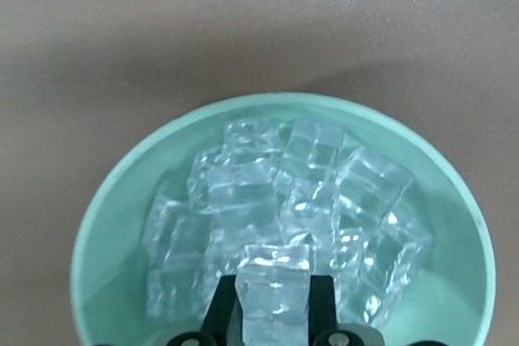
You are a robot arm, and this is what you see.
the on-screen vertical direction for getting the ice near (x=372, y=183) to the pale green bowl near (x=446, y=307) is down
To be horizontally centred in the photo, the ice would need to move left.
